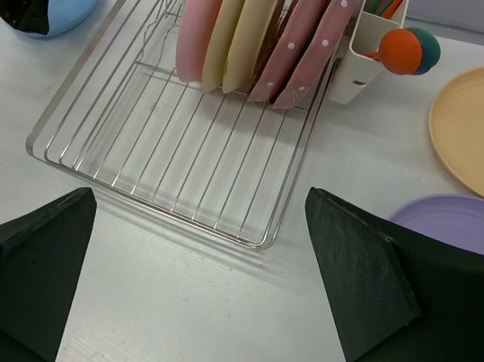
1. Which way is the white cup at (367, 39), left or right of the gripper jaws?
right
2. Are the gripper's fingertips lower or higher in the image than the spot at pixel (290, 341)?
higher
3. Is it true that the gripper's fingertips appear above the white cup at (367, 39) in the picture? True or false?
false
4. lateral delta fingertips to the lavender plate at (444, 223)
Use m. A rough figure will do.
right: 0.29 meters
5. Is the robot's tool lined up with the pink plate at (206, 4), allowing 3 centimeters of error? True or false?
false
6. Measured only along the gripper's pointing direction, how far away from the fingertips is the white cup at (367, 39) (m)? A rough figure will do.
about 0.27 meters
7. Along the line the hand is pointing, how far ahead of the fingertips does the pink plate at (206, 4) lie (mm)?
about 265 millimeters
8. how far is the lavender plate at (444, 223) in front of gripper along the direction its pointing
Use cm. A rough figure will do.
about 12 centimeters
